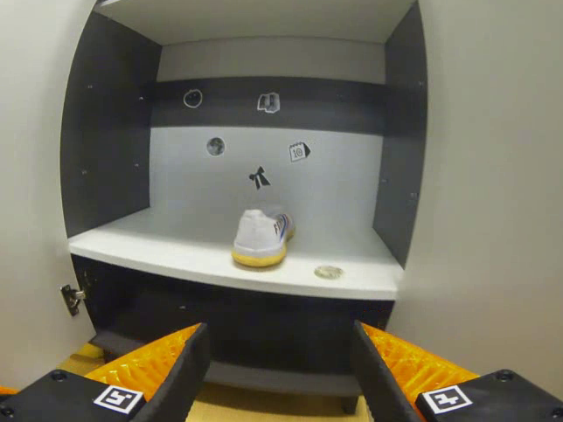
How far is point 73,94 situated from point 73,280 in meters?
0.331

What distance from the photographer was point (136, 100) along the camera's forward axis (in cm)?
47.1

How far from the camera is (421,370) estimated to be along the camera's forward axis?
84mm

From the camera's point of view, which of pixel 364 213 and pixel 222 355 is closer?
pixel 222 355

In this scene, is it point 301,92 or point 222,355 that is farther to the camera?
point 301,92

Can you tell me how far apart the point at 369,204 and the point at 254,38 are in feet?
1.544

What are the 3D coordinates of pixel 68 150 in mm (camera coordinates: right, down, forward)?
(-324, -105, 320)

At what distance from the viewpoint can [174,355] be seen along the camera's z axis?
103mm

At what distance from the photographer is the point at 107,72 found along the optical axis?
1.174ft

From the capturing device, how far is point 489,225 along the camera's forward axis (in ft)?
0.524

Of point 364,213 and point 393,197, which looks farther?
point 364,213

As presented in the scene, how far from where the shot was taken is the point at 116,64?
0.374 m

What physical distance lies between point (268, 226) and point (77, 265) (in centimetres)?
32.6

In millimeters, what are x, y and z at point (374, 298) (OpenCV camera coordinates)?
(105, 111, 284)

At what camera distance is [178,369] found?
9.1 centimetres

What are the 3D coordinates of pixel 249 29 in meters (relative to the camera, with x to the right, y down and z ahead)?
(-0.064, -0.416, 0.442)

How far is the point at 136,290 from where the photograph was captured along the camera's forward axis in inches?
20.83

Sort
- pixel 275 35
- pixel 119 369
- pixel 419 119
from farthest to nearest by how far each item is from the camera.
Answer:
pixel 275 35 → pixel 419 119 → pixel 119 369

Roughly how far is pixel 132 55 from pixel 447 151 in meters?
0.568

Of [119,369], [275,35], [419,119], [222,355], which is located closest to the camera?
[119,369]

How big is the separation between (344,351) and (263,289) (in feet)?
0.766

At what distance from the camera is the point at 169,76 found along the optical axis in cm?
51.5

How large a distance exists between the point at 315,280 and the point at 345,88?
423 mm
